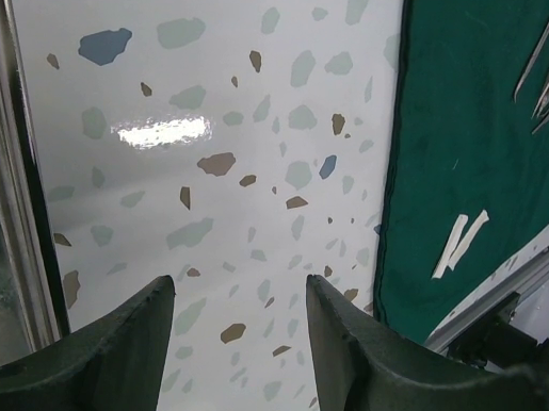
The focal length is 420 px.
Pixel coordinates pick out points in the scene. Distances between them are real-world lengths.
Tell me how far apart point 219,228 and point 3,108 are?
0.111 meters

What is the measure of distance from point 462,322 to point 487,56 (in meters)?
0.368

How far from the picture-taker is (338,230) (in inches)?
11.26

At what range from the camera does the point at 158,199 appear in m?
0.184

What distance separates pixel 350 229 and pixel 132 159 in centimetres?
17.1

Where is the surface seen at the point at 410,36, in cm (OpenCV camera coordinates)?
(8.0, -9.9, 24.5)

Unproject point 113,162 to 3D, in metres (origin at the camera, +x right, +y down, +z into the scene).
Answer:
(-0.064, -0.017, 0.164)

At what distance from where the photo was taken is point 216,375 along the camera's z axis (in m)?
0.262

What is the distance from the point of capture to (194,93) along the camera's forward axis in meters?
0.175

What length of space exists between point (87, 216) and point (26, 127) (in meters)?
0.042

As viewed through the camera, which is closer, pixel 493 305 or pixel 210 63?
pixel 210 63

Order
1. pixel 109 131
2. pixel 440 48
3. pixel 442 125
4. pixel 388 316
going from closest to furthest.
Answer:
pixel 109 131
pixel 440 48
pixel 442 125
pixel 388 316

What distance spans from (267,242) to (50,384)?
0.186m

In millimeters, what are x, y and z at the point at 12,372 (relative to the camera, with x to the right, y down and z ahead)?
(-45, 29, 69)

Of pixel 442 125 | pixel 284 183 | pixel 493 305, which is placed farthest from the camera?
pixel 493 305

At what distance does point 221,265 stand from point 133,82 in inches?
4.27

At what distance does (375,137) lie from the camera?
272 mm

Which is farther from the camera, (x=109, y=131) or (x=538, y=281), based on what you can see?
(x=538, y=281)

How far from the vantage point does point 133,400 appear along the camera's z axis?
95 millimetres

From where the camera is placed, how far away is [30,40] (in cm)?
13.1

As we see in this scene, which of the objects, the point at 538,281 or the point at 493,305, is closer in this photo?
the point at 493,305

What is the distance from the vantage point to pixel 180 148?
0.596 ft

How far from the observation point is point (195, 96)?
0.177 metres
